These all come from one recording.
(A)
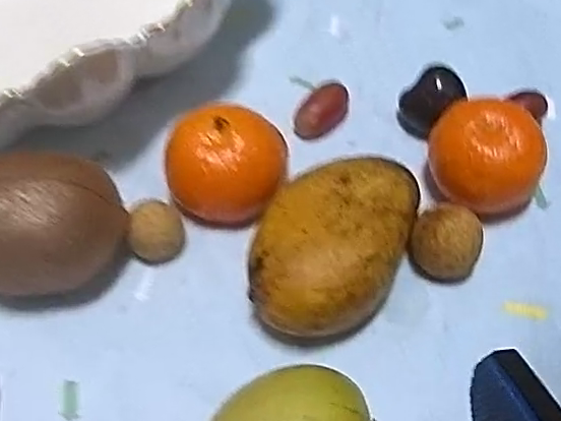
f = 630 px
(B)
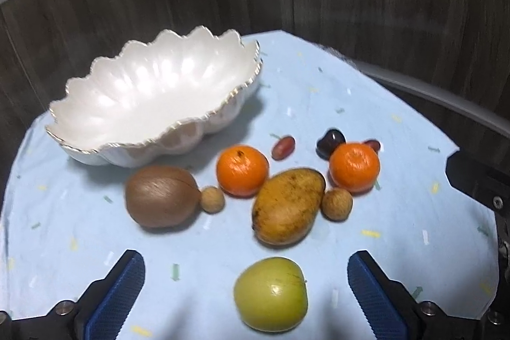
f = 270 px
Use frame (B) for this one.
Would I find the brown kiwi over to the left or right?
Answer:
Left
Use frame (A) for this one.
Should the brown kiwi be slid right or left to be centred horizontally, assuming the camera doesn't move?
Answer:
Right
